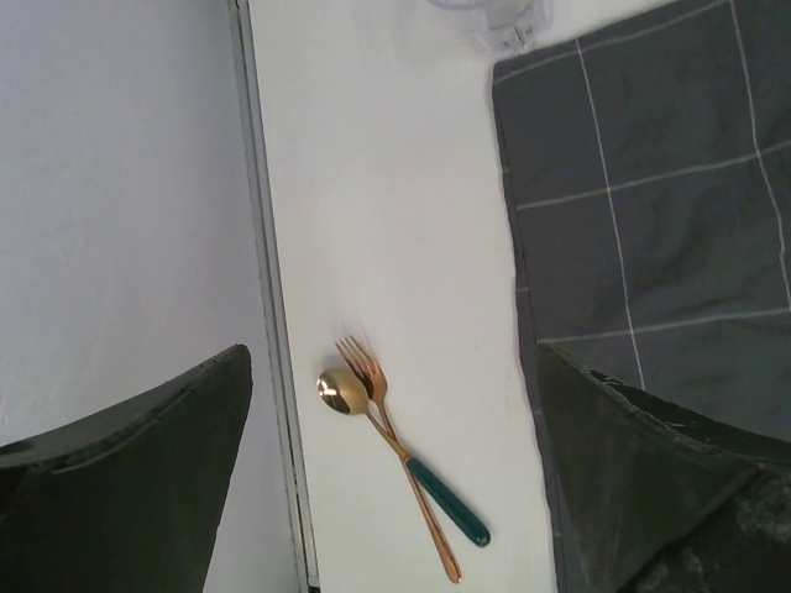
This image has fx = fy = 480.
Tell me the along-axis distance from the gripper's tips to the copper fork. I need it in cm. Just the number.
Answer:
13.9
Tell me the along-axis distance from the gripper's tips to the gold spoon seen at column 339, row 386. I need it in cm. Just the number.
Answer:
11.9
Lateral shift needed to align the end effector with the copper fork, in cm?
Answer:
left 2.7
Need the left-right offset of the gold spoon seen at column 339, row 386 wrt the fingertips. I need it in cm.
Answer:
left 4.7
